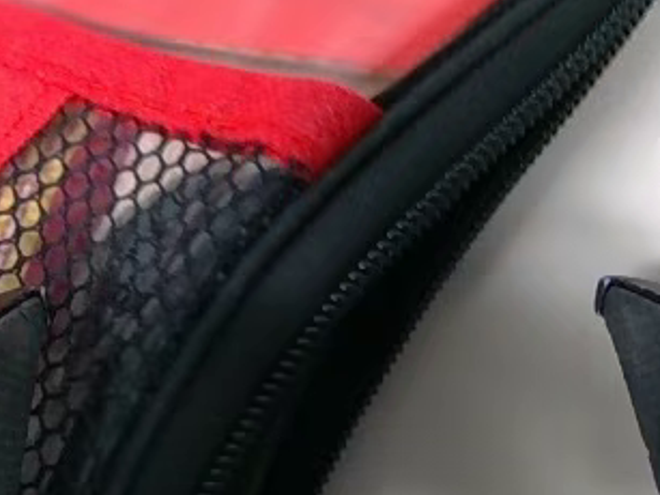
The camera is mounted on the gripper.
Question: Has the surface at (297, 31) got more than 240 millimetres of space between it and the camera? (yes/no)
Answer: no

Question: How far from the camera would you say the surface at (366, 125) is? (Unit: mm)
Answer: 105 millimetres

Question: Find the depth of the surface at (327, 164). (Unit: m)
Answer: 0.103 metres

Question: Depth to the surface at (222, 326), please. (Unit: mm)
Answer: 97 millimetres

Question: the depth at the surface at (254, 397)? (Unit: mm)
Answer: 94 millimetres

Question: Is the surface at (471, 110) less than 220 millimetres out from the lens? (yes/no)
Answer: yes

